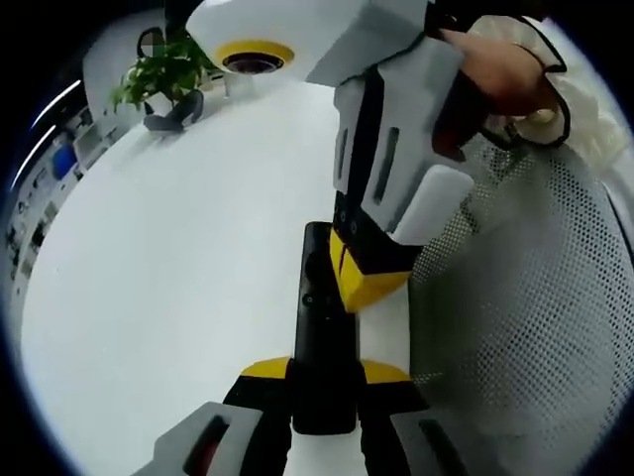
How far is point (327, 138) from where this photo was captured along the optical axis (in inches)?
11.44

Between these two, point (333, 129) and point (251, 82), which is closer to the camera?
point (333, 129)

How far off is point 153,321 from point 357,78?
222mm

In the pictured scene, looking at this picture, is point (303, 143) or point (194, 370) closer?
point (194, 370)

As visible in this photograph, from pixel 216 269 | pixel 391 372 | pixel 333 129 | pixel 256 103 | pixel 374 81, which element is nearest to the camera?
pixel 374 81

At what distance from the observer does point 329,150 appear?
26.8cm

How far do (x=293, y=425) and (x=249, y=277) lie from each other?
0.11 metres

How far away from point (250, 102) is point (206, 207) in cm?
44.1

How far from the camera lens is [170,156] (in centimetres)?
27.7

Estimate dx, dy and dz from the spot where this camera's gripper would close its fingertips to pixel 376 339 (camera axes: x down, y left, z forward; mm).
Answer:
(9, -37, 10)

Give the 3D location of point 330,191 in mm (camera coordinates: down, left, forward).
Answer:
(-65, -3, 214)

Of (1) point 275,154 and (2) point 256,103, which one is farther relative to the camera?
(2) point 256,103

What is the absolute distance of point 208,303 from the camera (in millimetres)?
142

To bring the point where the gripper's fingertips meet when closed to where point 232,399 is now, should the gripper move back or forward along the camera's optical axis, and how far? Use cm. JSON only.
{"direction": "back", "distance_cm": 6.3}

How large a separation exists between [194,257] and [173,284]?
32 millimetres

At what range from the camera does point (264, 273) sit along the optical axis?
0.16 meters

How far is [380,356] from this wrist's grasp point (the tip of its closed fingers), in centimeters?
4.3

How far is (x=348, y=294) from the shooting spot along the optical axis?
0.10 meters

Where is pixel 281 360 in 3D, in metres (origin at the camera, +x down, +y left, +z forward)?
(0.054, 0.023, 0.096)

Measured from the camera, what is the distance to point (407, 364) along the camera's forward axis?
0.407 feet

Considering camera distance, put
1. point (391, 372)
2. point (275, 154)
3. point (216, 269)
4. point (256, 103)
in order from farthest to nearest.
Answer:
1. point (256, 103)
2. point (275, 154)
3. point (216, 269)
4. point (391, 372)

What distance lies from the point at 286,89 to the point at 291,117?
0.32 m

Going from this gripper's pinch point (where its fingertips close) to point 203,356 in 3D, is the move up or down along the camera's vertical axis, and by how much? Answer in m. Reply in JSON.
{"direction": "down", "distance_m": 0.024}

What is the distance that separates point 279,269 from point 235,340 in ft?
0.21

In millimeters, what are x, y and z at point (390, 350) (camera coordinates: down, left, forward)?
(67, -44, 130)

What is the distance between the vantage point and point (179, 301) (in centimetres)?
14.0

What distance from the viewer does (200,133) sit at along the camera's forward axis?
326mm
